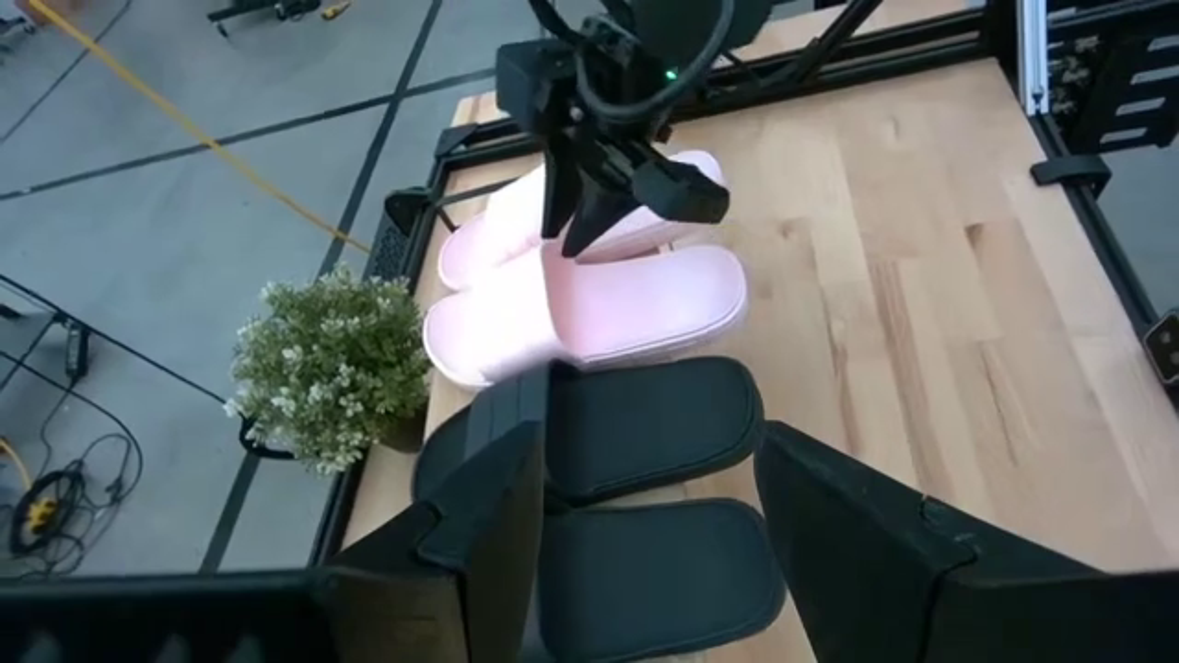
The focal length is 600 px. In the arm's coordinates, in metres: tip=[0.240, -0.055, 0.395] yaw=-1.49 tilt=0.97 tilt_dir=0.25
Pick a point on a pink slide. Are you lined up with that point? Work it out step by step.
Pink slide: pixel (599, 315)
Going straight down, the gripper lands at: (731, 635)
Error right in the image ≈ -0.069 m
Error up in the image ≈ 0.214 m
Image right, in the arm's axes = (cos(yaw), sin(yaw)) = (cos(-1.49), sin(-1.49)) = (0.081, -0.997)
Image up, in the arm's axes = (-sin(yaw), cos(yaw)) = (0.997, 0.081)
Move = error right × image right + error up × image up = -0.069 × (0.081, -0.997) + 0.214 × (0.997, 0.081) = (0.208, 0.086) m
Goal = tip + move = (0.240, -0.055) + (0.208, 0.086) = (0.448, 0.031) m
Distance to move = √(0.208² + 0.086²) = 0.225 m
Lined up (within 0.02 m)? 0.225 ≥ 0.02, so no
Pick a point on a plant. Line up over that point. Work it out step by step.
Plant: pixel (328, 358)
Going straight down, the gripper lands at: (731, 635)
Error right in the image ≈ -0.294 m
Error up in the image ≈ 0.211 m
Image right, in the arm's axes = (cos(yaw), sin(yaw)) = (cos(-1.49), sin(-1.49)) = (0.081, -0.997)
Image up, in the arm's axes = (-sin(yaw), cos(yaw)) = (0.997, 0.081)
Move = error right × image right + error up × image up = -0.294 × (0.081, -0.997) + 0.211 × (0.997, 0.081) = (0.187, 0.310) m
Goal = tip + move = (0.240, -0.055) + (0.187, 0.310) = (0.427, 0.255) m
Distance to move = √(0.187² + 0.310²) = 0.362 m
Lined up already (within 0.02 m)? 0.362 ≥ 0.02, so no
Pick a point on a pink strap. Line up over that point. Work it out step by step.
Pink strap: pixel (518, 341)
Going straight down, the gripper lands at: (731, 635)
Error right in the image ≈ -0.121 m
Error up in the image ≈ 0.187 m
Image right, in the arm's axes = (cos(yaw), sin(yaw)) = (cos(-1.49), sin(-1.49)) = (0.081, -0.997)
Image up, in the arm's axes = (-sin(yaw), cos(yaw)) = (0.997, 0.081)
Move = error right × image right + error up × image up = -0.121 × (0.081, -0.997) + 0.187 × (0.997, 0.081) = (0.177, 0.136) m
Goal = tip + move = (0.240, -0.055) + (0.177, 0.136) = (0.417, 0.081) m
Distance to move = √(0.177² + 0.136²) = 0.223 m
Lined up already (within 0.02 m)? 0.223 ≥ 0.02, so no
